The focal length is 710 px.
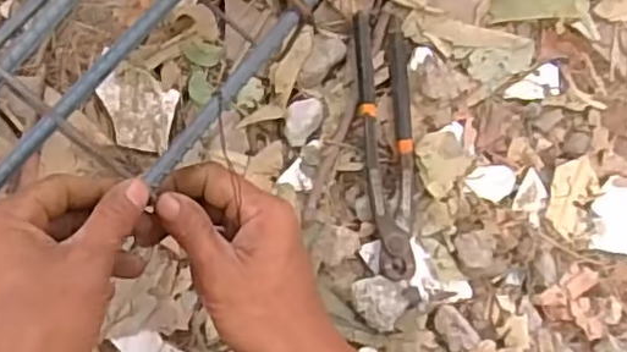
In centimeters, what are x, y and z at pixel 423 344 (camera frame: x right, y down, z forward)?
(8.0, 12.4, 56.1)

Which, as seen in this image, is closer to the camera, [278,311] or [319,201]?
[278,311]

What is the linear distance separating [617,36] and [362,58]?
229mm

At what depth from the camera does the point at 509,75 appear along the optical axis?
0.614 metres

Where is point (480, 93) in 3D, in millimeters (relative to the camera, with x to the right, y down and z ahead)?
(137, -70, 611)

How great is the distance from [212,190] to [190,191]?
0.045 ft

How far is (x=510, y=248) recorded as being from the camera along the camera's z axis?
1.978 feet

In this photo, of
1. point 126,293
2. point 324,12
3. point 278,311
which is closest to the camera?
point 278,311

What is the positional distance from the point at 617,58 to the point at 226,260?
0.420 m

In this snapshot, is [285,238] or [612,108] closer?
[285,238]

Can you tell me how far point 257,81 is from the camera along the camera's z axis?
0.586m

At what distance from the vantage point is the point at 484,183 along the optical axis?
60.5 cm

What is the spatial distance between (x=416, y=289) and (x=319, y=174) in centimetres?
11.6

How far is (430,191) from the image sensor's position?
58.0 centimetres

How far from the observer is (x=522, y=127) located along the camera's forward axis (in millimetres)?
619

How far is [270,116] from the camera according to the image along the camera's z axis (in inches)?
22.63

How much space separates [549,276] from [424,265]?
10.0 cm

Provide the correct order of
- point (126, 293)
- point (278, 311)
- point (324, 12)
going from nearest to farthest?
point (278, 311), point (126, 293), point (324, 12)

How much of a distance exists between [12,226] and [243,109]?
28.2 cm

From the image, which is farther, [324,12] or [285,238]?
[324,12]

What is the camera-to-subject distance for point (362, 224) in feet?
1.875

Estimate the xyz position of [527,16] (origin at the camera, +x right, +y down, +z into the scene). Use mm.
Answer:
(182, -138, 630)

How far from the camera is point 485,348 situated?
57.3 cm
